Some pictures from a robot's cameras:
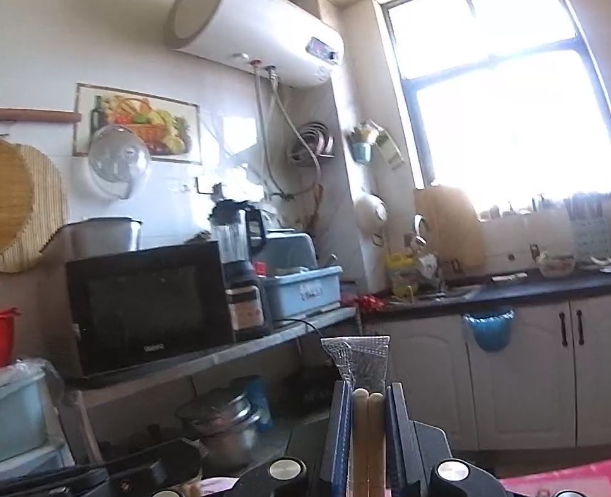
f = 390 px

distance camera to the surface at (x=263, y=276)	1.30 m
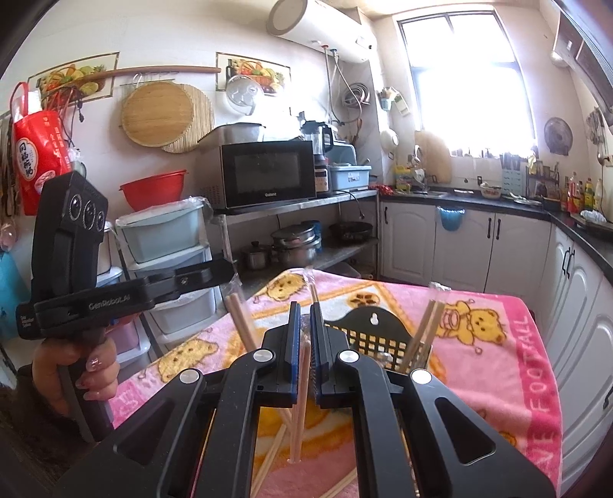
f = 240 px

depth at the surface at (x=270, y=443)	0.25 m
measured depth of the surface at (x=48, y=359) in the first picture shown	0.92 m
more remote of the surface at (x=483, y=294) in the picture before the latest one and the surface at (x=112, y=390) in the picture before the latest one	the surface at (x=483, y=294) in the picture before the latest one
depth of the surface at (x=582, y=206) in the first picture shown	1.49 m
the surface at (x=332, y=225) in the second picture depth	1.75 m
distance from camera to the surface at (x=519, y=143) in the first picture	1.78 m
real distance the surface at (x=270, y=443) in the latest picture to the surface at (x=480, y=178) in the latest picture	2.09 m
